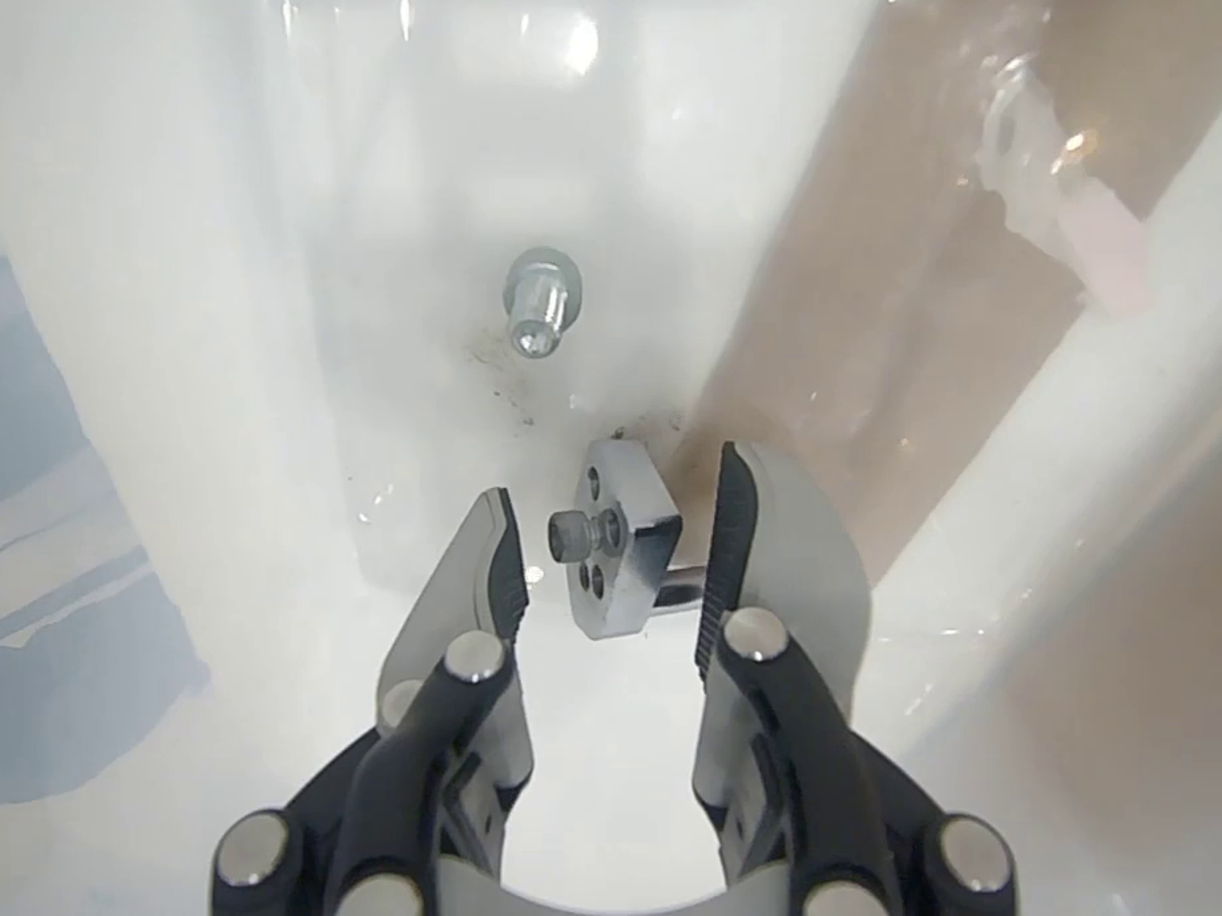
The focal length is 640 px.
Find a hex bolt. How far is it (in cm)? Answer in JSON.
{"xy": [540, 291], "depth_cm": 10.7}
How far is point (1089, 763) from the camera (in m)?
0.157
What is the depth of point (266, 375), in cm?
11.6
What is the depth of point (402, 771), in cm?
7.2
